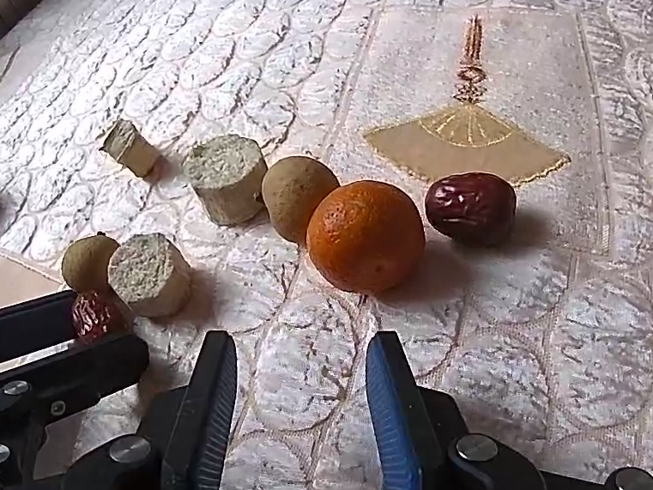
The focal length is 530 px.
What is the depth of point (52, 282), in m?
0.21
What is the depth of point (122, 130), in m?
0.22
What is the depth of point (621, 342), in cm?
11.9
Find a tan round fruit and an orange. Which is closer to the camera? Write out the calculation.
Tan round fruit: at (299, 180), depth ≈ 16.6 cm
Orange: at (365, 234), depth ≈ 13.9 cm
Comparison: 13.9 < 16.6
Closer: orange
